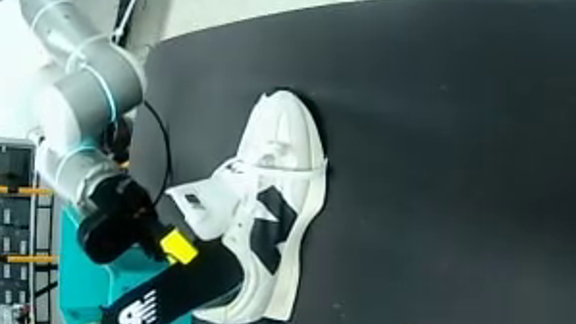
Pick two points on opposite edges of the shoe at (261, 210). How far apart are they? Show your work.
Actual size ≈ 15.7 cm
Opposite edges: (189, 226), (325, 196)
Size in the image = √((325 − 189)² + (226 − 196)²) = 139 px
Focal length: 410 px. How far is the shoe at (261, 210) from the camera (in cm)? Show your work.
Distance from the camera = focal length × actual size ÷ size in the image = 410 × 15.7 ÷ 139 = 46.3 cm
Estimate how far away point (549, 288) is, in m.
0.255
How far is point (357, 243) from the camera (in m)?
0.420
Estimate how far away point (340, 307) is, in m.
0.434
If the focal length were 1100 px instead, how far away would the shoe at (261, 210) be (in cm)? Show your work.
Distance from the camera = focal length × actual size ÷ size in the image = 1100 × 15.7 ÷ 139 = 124.2 cm
